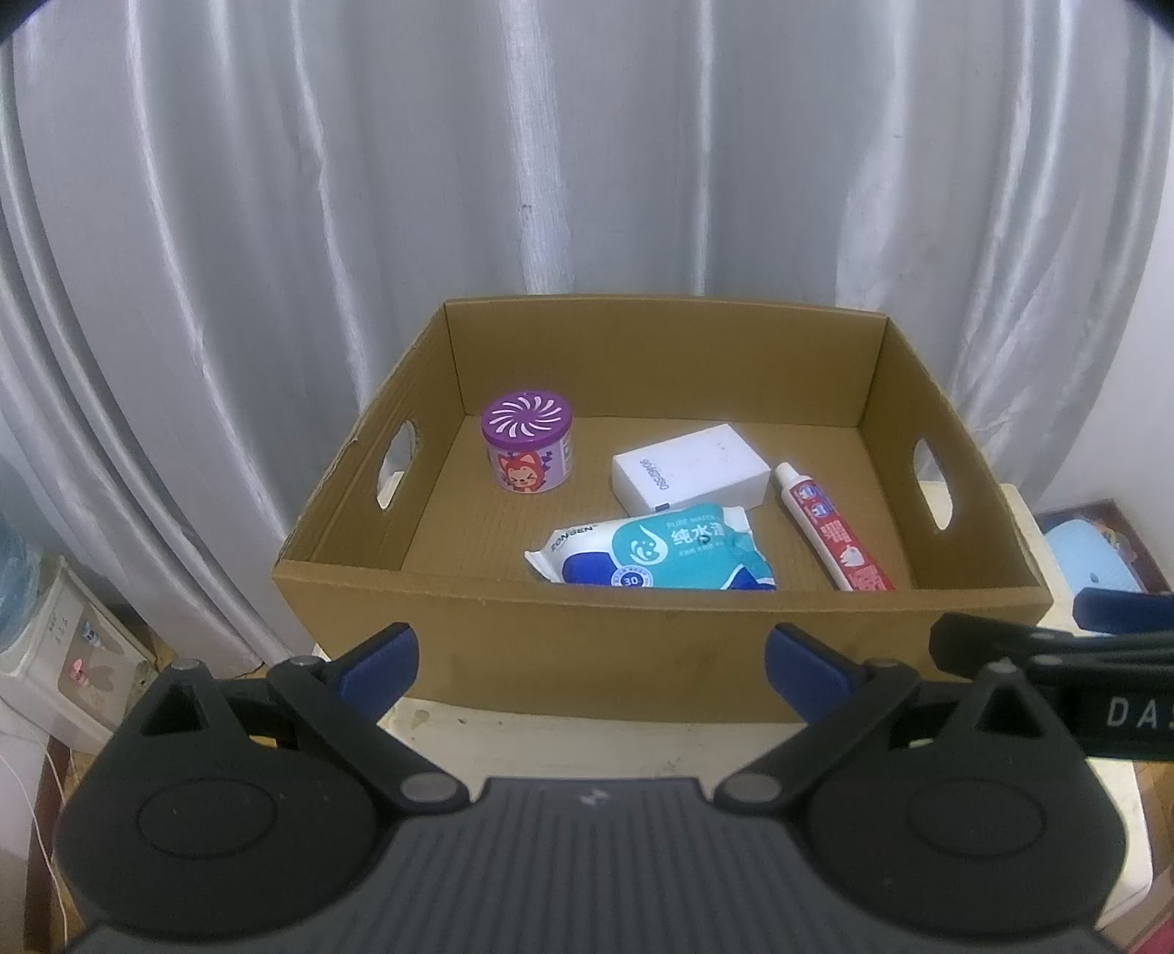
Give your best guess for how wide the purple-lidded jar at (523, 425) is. Around 5.8 cm.
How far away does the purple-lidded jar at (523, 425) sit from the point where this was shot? Around 37.3 cm.
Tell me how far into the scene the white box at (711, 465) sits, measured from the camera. Around 37.0 cm.
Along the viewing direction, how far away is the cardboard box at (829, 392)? Around 42.0 cm.
